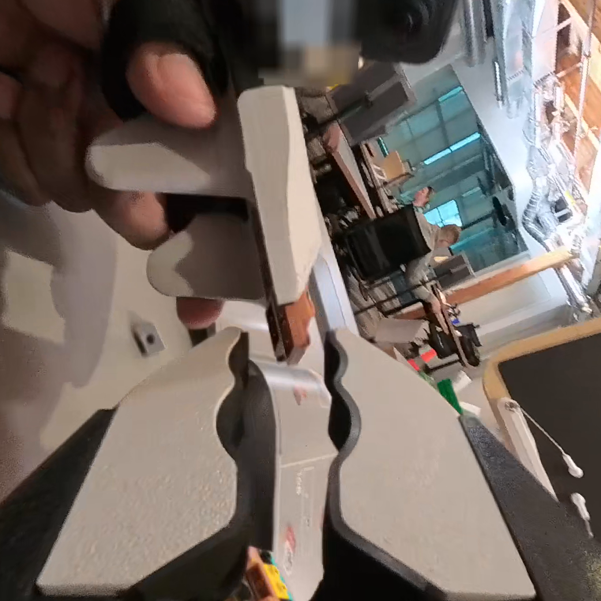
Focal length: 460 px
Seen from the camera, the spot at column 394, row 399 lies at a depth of 9.8 cm.
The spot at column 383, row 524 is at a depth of 6.9 cm.
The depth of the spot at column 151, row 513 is 6.9 cm.
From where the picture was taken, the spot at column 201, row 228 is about 18.8 cm away.
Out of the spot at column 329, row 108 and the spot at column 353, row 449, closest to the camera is the spot at column 353, row 449.
